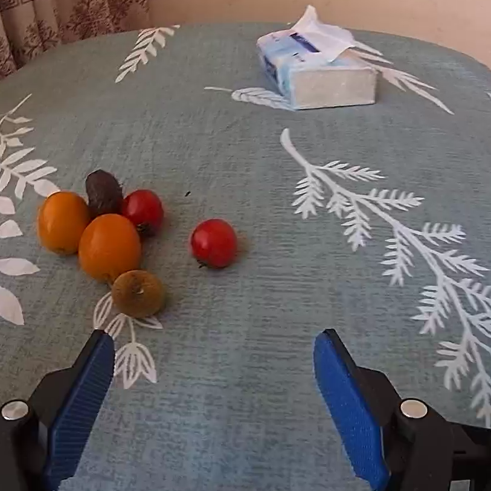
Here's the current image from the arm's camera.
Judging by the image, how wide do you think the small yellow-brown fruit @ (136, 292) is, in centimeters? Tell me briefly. A grasp on the small yellow-brown fruit @ (136, 292) requires a jaw opening of about 2.8 cm.
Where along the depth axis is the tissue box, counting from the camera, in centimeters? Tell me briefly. Along the camera's viewing axis, the tissue box is 31.2 cm out.
